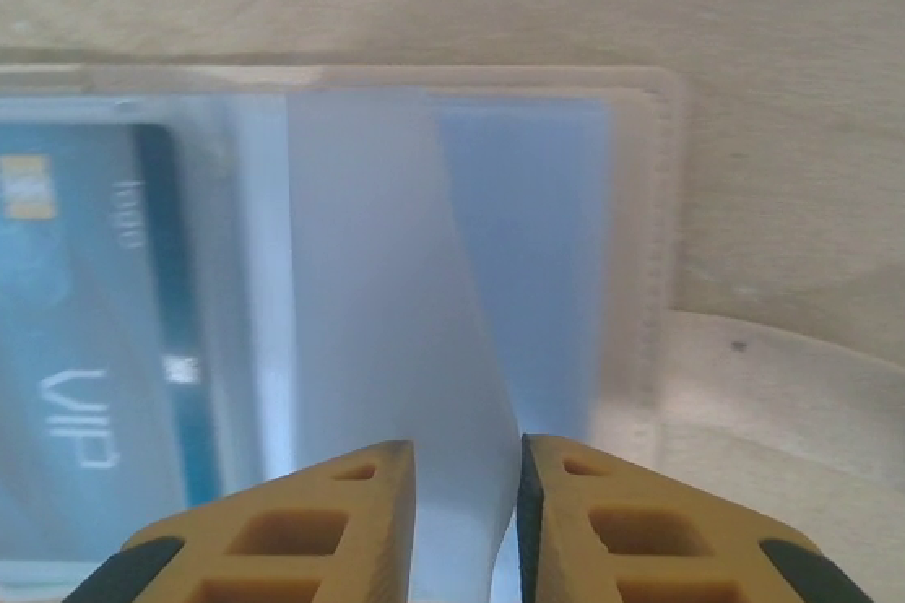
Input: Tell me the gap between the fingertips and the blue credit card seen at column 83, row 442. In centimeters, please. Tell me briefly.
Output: Roughly 8.2 cm.
